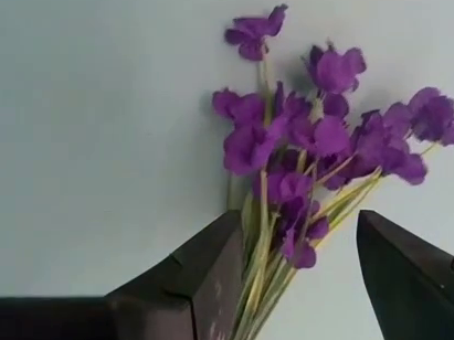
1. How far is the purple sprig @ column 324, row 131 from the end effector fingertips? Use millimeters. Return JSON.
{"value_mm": 61}
